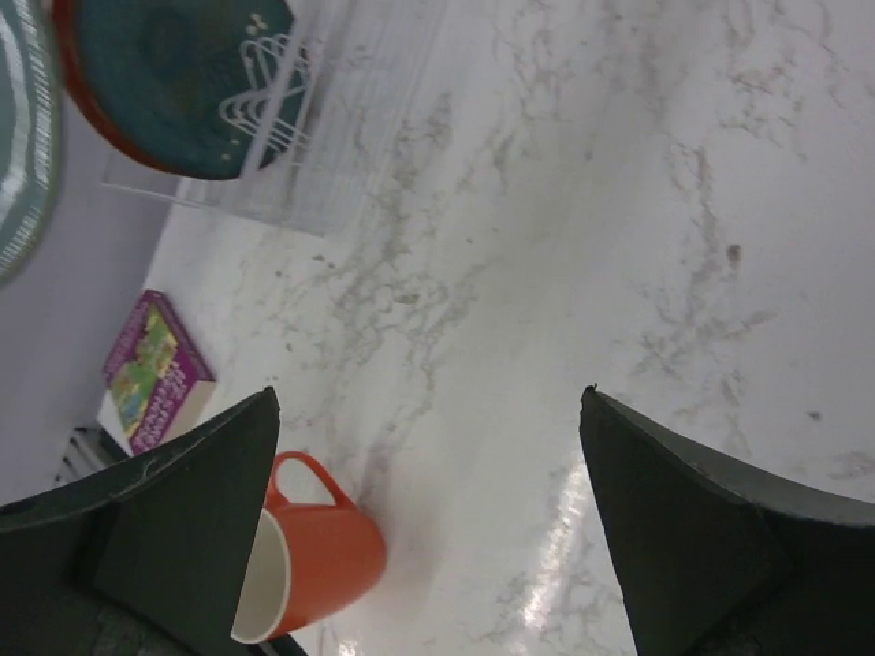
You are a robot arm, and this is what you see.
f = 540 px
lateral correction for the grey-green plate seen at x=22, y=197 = Left.
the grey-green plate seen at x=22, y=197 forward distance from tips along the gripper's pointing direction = 3.6 inches.
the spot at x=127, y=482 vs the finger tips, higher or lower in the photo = Lower.
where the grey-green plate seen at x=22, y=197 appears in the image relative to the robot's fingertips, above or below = Above.
